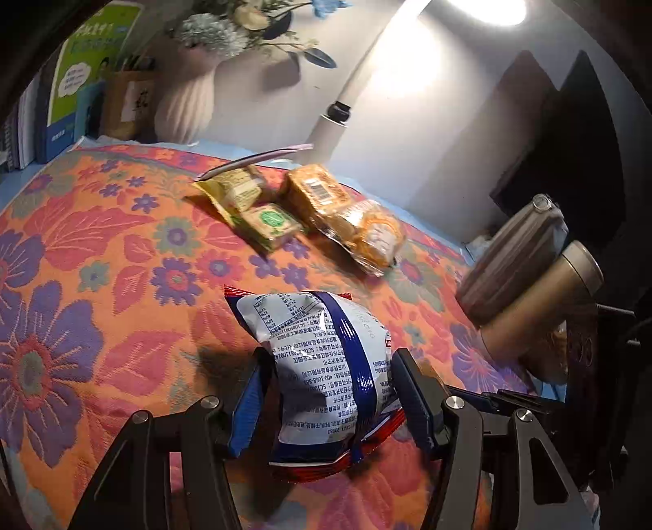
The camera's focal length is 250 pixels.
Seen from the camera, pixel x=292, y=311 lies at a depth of 101 millimetres.
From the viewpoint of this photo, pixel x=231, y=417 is 64 millimetres away.
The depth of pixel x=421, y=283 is 309 millimetres.
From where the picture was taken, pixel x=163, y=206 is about 184 millimetres away.
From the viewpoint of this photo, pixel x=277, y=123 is 369 millimetres away.
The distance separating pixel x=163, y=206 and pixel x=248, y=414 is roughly 201 millimetres.
